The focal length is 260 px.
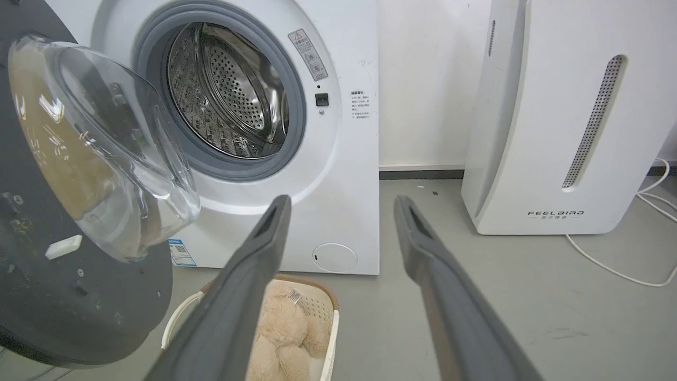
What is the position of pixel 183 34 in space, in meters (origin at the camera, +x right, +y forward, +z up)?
(-0.310, 0.516, 0.309)

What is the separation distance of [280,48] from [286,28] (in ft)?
0.104

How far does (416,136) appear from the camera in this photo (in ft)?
3.199

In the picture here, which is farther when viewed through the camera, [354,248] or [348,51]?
[354,248]

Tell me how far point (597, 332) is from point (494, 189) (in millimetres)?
371

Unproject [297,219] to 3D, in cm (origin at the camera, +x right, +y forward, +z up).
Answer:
(-9.1, 59.5, -7.4)

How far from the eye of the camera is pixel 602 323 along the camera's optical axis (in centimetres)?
53.2

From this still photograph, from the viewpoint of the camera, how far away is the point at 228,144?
824 millimetres

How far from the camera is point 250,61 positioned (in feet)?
2.596

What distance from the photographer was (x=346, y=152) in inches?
19.18

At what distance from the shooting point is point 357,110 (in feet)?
1.448

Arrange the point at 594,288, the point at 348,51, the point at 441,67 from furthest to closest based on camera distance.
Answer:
the point at 441,67 → the point at 594,288 → the point at 348,51

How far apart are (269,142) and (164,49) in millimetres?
472

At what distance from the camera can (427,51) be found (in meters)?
0.811

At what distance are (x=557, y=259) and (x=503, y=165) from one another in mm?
318

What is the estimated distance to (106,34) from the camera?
0.443 metres

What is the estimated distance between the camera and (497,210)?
0.715 m

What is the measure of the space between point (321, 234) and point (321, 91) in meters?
0.322

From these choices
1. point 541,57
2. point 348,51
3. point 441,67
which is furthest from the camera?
point 441,67

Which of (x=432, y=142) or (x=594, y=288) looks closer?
(x=594, y=288)

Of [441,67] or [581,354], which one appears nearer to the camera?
[581,354]

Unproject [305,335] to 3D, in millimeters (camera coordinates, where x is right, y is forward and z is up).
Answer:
(-64, 530, -307)

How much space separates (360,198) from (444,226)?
0.438 metres
